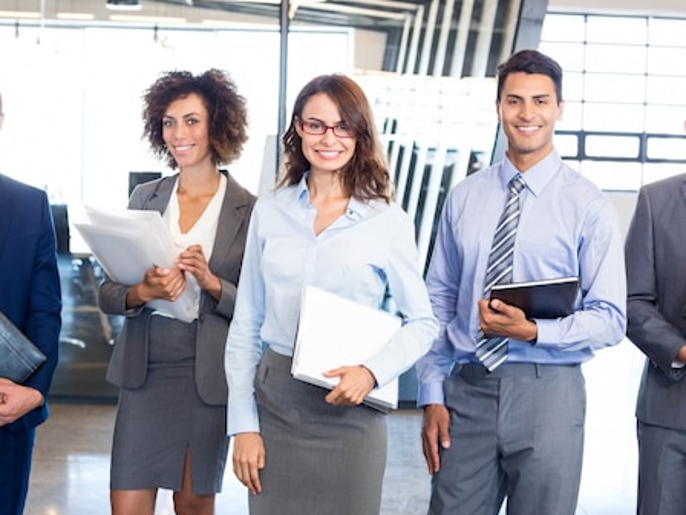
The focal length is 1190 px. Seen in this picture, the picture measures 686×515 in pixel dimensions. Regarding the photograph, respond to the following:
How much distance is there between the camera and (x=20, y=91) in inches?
274

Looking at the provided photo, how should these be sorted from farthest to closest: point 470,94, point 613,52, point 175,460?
point 613,52
point 470,94
point 175,460

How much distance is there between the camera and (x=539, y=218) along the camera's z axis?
294 cm

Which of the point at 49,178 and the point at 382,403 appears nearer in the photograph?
the point at 382,403

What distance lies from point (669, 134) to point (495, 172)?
15.9 m

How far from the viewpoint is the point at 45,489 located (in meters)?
5.49

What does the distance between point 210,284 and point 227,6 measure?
401 cm

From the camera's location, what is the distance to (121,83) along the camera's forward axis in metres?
7.03

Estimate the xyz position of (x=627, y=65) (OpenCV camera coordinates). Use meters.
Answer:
(4.27, -2.89, 17.93)

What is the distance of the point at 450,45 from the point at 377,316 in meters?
4.50

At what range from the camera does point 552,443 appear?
288 cm

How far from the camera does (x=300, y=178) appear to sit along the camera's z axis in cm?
282

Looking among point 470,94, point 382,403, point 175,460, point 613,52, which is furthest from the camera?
point 613,52

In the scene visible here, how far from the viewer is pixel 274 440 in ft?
8.99

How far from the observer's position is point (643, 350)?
3256 millimetres

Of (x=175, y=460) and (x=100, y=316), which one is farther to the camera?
(x=100, y=316)

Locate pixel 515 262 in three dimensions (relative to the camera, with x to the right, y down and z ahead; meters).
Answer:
(0.42, 0.01, 2.94)

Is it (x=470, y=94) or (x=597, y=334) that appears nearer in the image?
(x=597, y=334)

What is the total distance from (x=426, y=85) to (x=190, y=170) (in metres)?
3.61

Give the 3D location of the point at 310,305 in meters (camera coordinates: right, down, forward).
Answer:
(-0.07, 0.10, 2.53)

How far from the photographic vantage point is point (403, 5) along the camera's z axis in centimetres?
686

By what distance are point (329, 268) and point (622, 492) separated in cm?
348

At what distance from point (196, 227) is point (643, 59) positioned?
1554 centimetres
